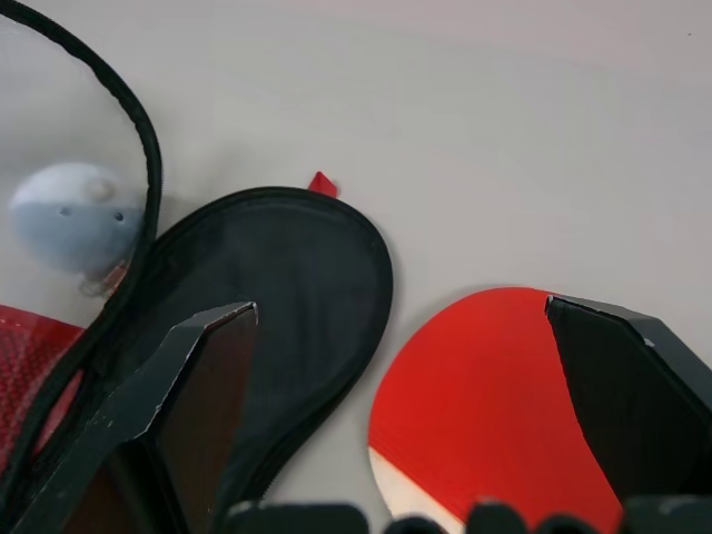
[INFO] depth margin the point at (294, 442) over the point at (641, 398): 0.154 meters.
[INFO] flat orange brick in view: NO.
